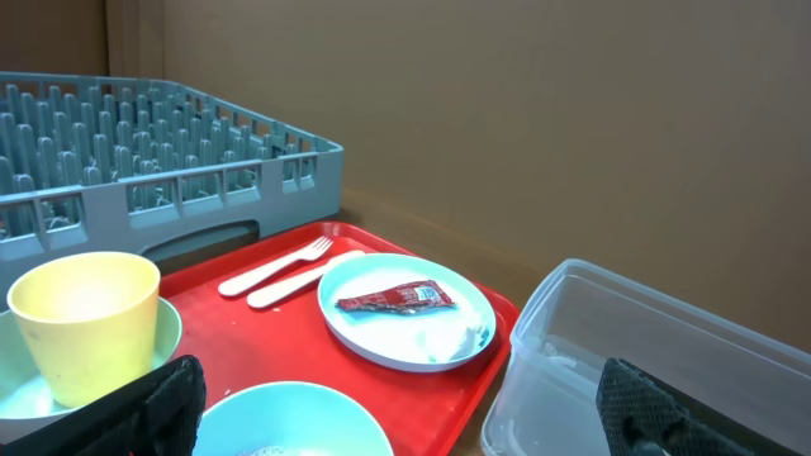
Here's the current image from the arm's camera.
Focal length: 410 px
Query: After mirroring the image horizontally, which of the two has the larger x coordinate, the cup or the red sachet located at 415,297?
Result: the cup
Query: Is it wrong to say the red sachet located at 415,297 isn't to the left of the cup?
Result: no
Query: If this photo were converted to a disparity image with closer points shown lighter, which would be lighter, the red sachet located at 415,297 or the cup?
Result: the cup
Query: If I tell someone to run a cable straight from the camera to one object, which needs more cable, the cup or the red sachet located at 415,297?
Result: the red sachet
